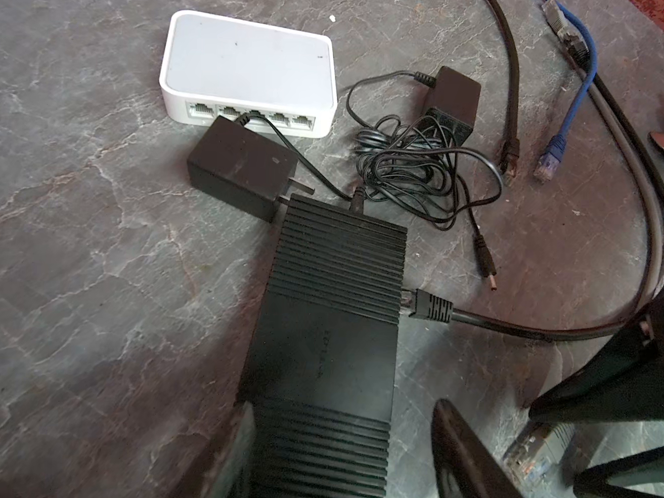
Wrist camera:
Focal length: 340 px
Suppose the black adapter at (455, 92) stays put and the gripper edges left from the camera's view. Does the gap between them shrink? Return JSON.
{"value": "no"}
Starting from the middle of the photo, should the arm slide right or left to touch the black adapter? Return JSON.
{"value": "right"}
